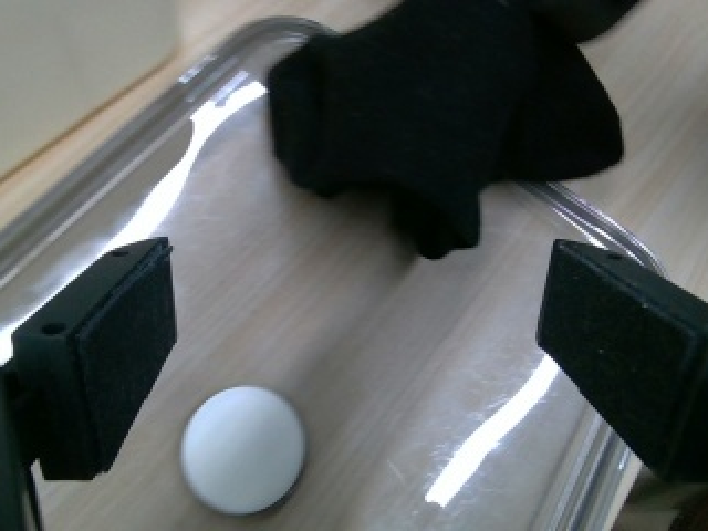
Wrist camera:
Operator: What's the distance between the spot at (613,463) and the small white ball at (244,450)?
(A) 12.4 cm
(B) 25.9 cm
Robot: (A) 12.4 cm
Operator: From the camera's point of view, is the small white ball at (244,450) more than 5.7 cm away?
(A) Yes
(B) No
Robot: (A) Yes
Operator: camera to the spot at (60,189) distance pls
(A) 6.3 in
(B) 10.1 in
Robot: (A) 6.3 in
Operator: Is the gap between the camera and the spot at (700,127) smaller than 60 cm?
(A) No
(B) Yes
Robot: (B) Yes
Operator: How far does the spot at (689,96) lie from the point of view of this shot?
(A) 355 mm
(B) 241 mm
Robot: (B) 241 mm
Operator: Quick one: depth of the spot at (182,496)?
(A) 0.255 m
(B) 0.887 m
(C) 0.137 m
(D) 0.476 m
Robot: (C) 0.137 m
